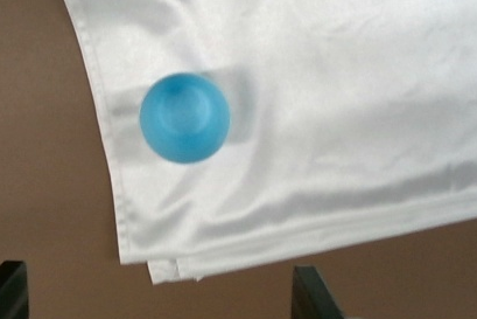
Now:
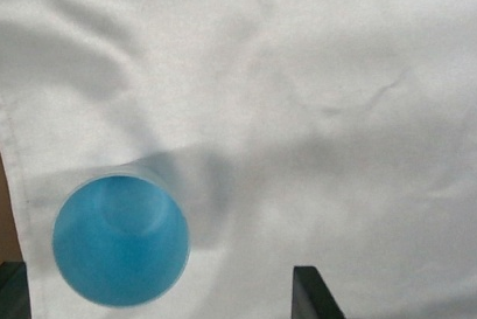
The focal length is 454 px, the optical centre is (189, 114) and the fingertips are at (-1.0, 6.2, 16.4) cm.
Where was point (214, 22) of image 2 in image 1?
out of view
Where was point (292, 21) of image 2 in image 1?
out of view
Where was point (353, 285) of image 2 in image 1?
[350, 169]
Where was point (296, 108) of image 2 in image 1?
[303, 36]
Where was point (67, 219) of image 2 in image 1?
[137, 122]
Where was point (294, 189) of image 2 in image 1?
[303, 97]
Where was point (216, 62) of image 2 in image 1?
[243, 4]
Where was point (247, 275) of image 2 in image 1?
[270, 162]
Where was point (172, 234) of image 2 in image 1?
[215, 131]
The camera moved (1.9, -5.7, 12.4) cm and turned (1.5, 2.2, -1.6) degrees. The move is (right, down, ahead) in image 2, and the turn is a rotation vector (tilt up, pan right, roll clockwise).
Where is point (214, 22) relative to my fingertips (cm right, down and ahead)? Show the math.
Match in image 1: out of view, so can't triangulate
Depth ≈ 31.5 cm
Right of the camera = (x − centre x) × depth / focal length = (214 − 189) × 31.5 / 454 = 1.7 cm
Down from the camera = (y − centre y) × depth / focal length = (22 − 114) × 31.5 / 454 = -6.4 cm
Offset = (right, down, depth) − fingertips = (1.7, -6.4, 31.5) − (-1.0, 6.2, 16.4) = (2.7, -12.6, 15.1) cm
Would closing now pinch that exact spot? no
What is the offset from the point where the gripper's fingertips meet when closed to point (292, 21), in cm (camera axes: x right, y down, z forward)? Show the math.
Match in image 1: out of view, so can't triangulate
Depth ≈ 31.8 cm
Right of the camera = (x − centre x) × depth / focal length = (292 − 189) × 31.8 / 454 = 7.2 cm
Down from the camera = (y − centre y) × depth / focal length = (21 − 114) × 31.8 / 454 = -6.5 cm
Offset = (right, down, depth) − fingertips = (7.2, -6.5, 31.8) − (-1.0, 6.2, 16.4) = (8.2, -12.7, 15.4) cm
Would closing now pinch that exact spot? no
